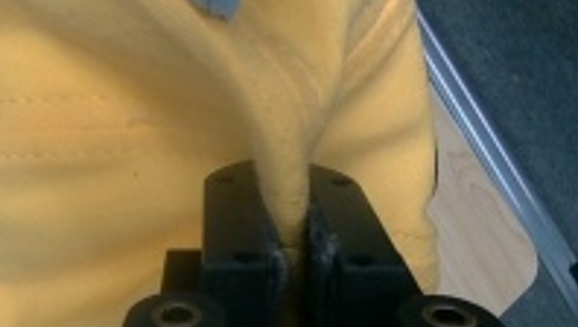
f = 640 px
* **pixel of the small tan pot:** no small tan pot visible
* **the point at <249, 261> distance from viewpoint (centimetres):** 8.0
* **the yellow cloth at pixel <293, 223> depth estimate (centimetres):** 9.7
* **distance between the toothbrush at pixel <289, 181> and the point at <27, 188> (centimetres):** no toothbrush visible
